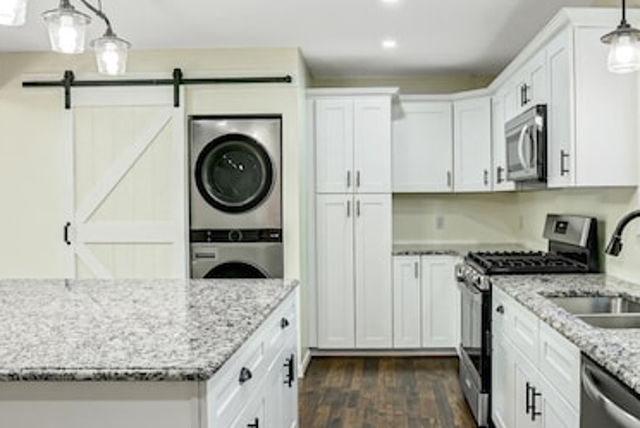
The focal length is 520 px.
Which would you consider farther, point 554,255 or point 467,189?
point 467,189

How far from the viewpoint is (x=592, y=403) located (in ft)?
4.55

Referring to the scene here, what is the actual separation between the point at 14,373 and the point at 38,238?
3298mm

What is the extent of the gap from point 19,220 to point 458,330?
358cm

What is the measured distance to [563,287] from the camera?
2.28 meters

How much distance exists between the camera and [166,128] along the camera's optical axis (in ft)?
13.6

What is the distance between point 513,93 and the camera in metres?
3.45

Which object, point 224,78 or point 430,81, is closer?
point 224,78

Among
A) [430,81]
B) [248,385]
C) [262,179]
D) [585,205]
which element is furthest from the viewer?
[430,81]

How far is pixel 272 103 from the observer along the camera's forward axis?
3.96m

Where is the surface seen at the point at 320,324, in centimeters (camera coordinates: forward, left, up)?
(436, -3, -91)

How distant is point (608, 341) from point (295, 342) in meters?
1.66

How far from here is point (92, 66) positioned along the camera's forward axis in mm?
4280

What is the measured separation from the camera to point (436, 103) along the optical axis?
4.46m

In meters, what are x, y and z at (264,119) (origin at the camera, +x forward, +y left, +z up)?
(3.96, 0.40, 0.71)

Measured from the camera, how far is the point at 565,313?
1.78 meters

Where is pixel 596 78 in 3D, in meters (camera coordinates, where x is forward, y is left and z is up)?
(2.32, -1.34, 0.66)

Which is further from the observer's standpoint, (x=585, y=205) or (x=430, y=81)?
(x=430, y=81)

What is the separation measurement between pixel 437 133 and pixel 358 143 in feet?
2.50

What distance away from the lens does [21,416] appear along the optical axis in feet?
4.73

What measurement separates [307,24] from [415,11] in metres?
0.74

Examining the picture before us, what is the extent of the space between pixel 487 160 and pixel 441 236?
90 cm

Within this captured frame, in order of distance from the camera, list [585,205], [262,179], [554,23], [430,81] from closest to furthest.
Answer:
1. [554,23]
2. [585,205]
3. [262,179]
4. [430,81]
